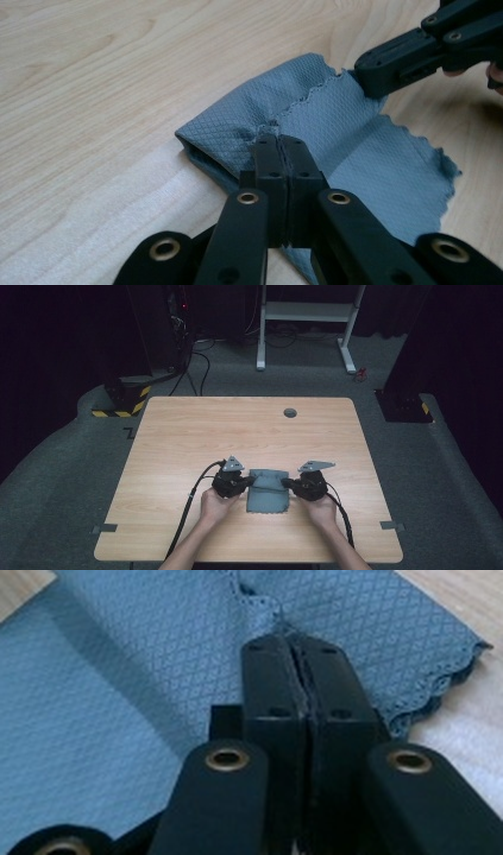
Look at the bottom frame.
Input: Where along the depth axis is the cloth near (136, 628), counting from the camera, in centimetres? Just the number.
Output: 11.5
Input: Depth check: which is nearer the camera, the surface at (281, 733) or the surface at (202, 697)?
Output: surface at (281, 733)
Input: Checking: how far is the surface at (425, 708) from my camera right now, in centimetres? Just the number.
Output: 11.1
Input: Can you measure the cloth near (136, 628) to the surface at (472, 754), in centimetres? Just the number.
Output: 8.3
Input: If you measured straight from the surface at (307, 659) to the surface at (79, 666) with a ruler, what would you get, in centimetres? Just the number.
Output: 9.2
Input: Which of the surface at (134, 727) and the surface at (79, 666) is at the greater distance from the camera?
Output: surface at (79, 666)
